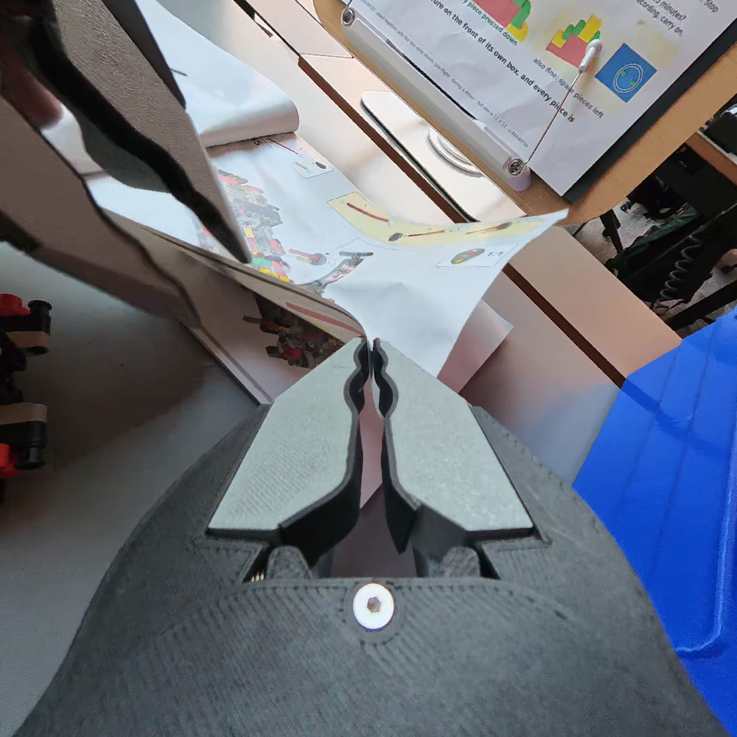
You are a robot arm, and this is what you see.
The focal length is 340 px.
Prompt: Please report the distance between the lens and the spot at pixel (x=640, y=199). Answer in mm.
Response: 1745 mm

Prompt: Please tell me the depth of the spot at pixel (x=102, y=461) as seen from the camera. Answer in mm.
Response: 142 mm

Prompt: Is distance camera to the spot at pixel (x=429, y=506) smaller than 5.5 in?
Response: Yep

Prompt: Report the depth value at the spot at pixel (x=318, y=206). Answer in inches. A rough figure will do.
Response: 11 in

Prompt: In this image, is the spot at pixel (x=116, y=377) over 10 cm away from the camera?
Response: Yep

